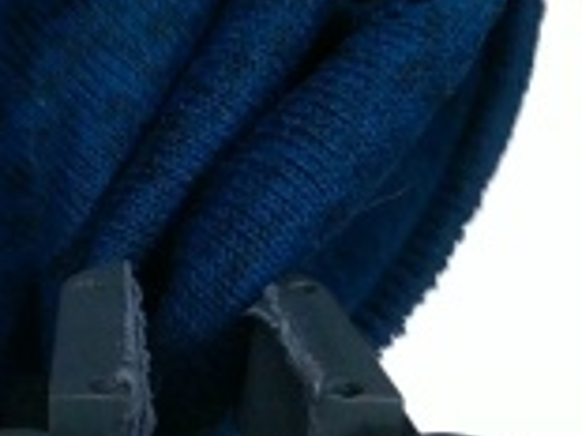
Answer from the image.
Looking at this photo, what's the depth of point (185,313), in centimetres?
9.8

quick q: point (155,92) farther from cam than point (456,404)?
no

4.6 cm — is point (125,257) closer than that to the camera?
no

